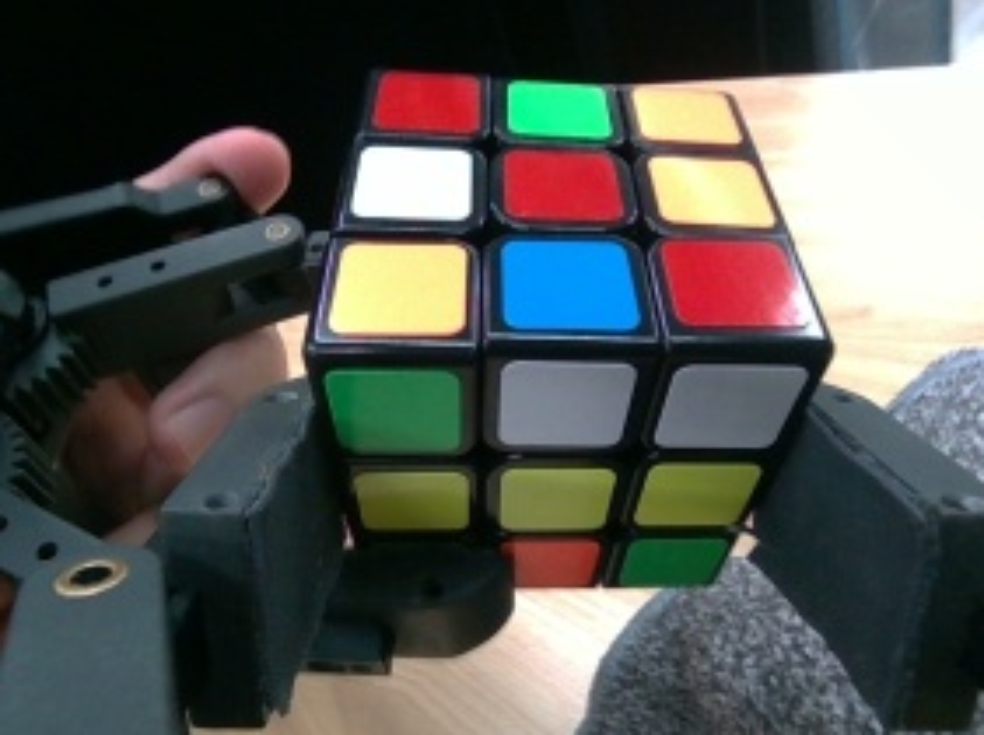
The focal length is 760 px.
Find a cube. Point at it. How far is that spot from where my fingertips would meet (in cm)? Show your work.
Where the fingertips would meet: pixel (548, 425), depth: about 11.2 cm
Cube: pixel (562, 313), depth: about 7.7 cm
Ahead = object depth - fingertip depth = 7.7 - 11.2 = -3.5 cm
Right of the fingertips: about -0.1 cm
Down from the fingertips: about -1.3 cm
Straight-line distance = sqrt(ahead^2 + right^2 + down^2) = sqrt((-3.5)^2 + (-0.1)^2 + (-1.3)^2) = 3.7 cm
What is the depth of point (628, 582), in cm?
11.2
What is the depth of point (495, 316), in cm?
7.7
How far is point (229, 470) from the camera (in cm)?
7.2
